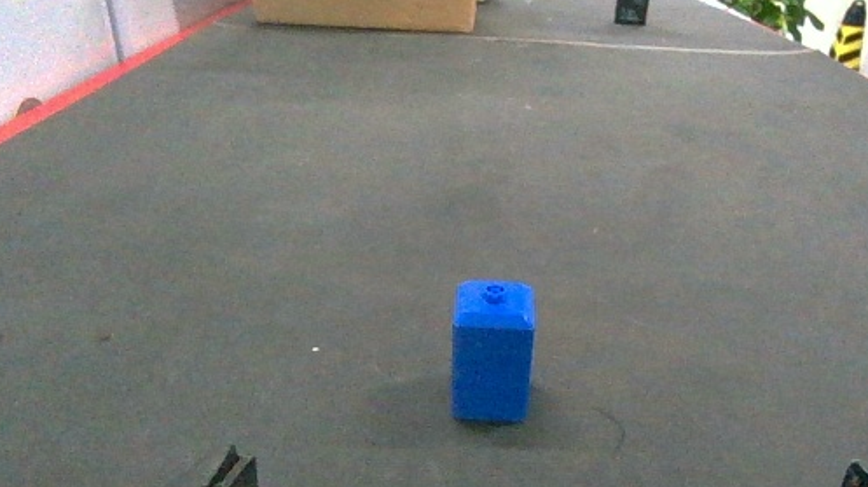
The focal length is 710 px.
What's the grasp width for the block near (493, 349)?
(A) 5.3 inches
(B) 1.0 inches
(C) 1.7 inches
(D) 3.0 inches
(C) 1.7 inches
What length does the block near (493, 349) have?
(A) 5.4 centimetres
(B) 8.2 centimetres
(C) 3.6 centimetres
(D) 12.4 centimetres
(B) 8.2 centimetres
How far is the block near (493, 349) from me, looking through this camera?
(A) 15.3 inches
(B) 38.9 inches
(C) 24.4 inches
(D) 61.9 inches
(A) 15.3 inches
